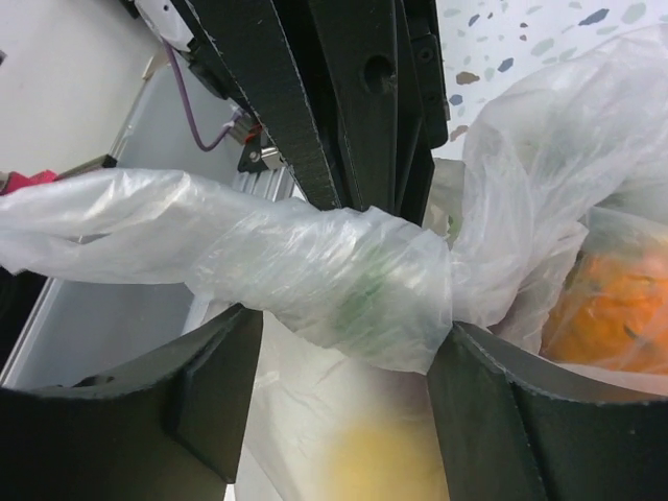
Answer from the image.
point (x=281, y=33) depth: 4.0 in
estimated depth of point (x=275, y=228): 4.3 in
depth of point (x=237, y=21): 4.0 in
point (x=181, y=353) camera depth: 3.6 in
